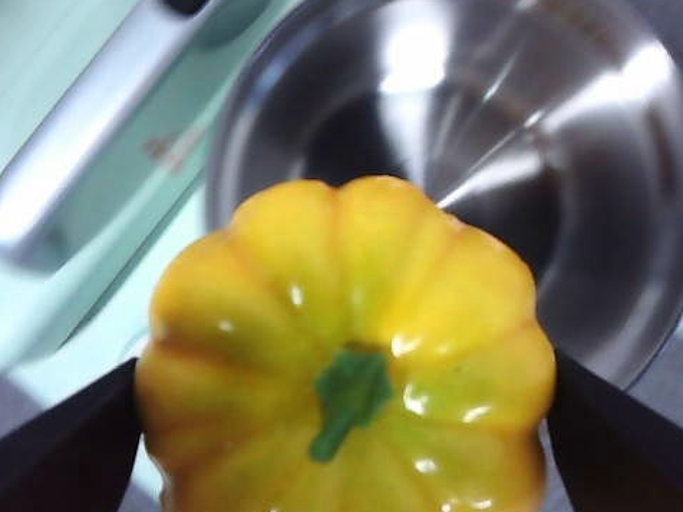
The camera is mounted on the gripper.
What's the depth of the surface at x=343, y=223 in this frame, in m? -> 0.105 metres
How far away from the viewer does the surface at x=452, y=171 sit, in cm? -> 22.7 centimetres
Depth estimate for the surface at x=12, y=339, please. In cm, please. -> 25.7 centimetres
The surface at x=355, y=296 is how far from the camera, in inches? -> 4.0 inches
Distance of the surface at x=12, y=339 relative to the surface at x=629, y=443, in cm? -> 23.7 centimetres
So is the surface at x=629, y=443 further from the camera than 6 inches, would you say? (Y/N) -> N
